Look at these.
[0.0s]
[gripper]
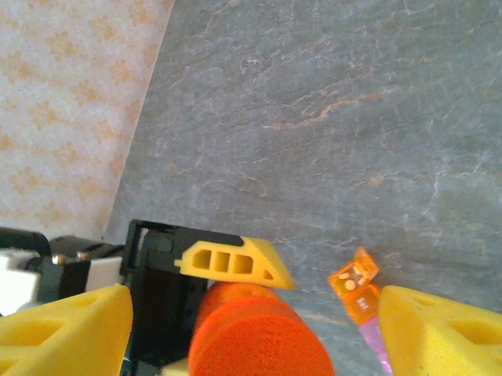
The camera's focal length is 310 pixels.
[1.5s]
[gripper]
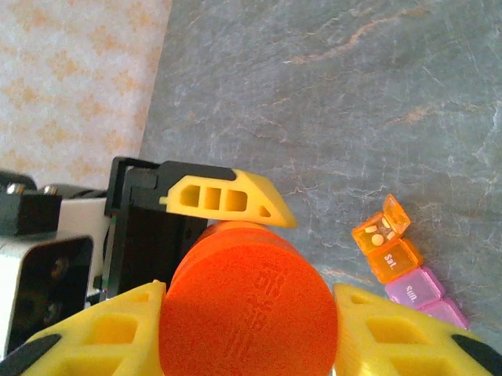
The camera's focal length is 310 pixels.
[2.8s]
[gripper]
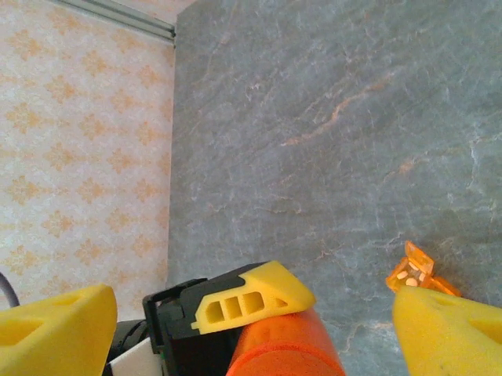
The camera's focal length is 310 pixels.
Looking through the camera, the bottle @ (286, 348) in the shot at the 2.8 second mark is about 115 millimetres away.
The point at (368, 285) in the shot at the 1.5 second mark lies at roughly 310 millimetres from the camera.
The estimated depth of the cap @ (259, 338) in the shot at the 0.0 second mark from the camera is 101 millimetres.
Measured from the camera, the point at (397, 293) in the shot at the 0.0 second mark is 84 millimetres away.
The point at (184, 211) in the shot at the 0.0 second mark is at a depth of 547 millimetres.
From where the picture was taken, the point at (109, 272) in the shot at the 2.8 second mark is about 727 millimetres away.
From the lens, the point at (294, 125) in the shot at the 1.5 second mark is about 384 millimetres away.
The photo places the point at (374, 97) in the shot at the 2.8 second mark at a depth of 354 millimetres.
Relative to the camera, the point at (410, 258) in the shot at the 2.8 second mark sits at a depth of 303 millimetres.
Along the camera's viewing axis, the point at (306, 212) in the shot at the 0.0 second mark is 399 millimetres out.
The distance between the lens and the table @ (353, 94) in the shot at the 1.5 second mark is 330 millimetres.
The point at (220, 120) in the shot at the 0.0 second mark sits 523 millimetres from the camera.
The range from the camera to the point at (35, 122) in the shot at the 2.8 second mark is 615 millimetres.
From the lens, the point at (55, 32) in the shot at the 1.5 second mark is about 580 millimetres away.
